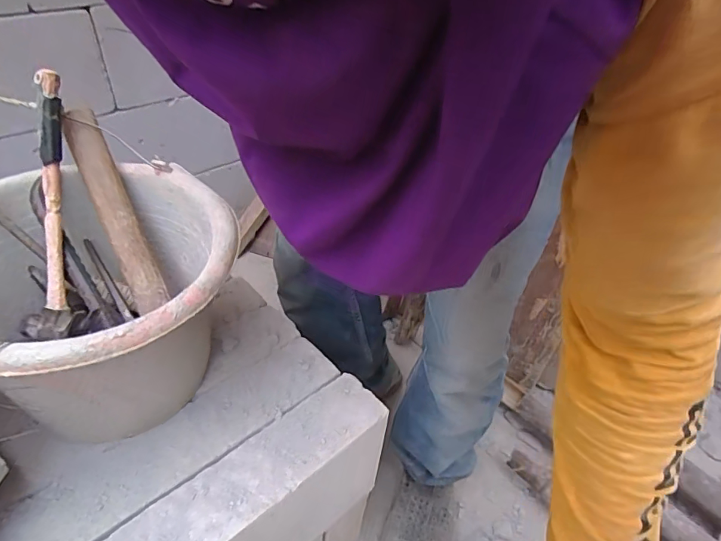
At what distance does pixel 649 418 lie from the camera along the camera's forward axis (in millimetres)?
313

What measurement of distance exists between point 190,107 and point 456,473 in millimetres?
994

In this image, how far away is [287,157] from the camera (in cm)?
25.1

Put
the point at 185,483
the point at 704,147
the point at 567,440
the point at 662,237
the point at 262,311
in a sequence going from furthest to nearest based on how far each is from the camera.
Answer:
the point at 262,311 > the point at 185,483 > the point at 567,440 > the point at 662,237 > the point at 704,147

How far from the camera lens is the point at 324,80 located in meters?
0.182

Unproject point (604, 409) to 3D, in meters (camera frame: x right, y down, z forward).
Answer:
(0.173, 0.099, 0.330)

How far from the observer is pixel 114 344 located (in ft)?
1.090

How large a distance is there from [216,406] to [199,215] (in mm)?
206

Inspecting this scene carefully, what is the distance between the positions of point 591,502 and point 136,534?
0.383 m

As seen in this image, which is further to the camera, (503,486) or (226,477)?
(503,486)

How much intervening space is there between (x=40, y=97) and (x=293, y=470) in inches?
17.23

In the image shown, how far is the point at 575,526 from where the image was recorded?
0.363 m

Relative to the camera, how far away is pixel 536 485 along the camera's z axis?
828 mm

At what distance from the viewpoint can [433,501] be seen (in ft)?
2.545

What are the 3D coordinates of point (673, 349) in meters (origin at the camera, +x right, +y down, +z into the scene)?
(0.203, 0.051, 0.301)

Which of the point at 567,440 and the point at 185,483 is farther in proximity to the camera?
the point at 185,483

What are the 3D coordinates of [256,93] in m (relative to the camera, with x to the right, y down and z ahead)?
(-0.043, -0.073, 0.191)

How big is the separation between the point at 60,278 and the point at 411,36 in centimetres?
45.0

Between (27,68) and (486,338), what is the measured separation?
0.916 meters

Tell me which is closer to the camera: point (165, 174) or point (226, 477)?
point (226, 477)

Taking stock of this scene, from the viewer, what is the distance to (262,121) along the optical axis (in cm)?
20.1

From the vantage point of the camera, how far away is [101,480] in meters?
0.450

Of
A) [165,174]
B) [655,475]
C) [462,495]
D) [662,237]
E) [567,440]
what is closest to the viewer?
[662,237]
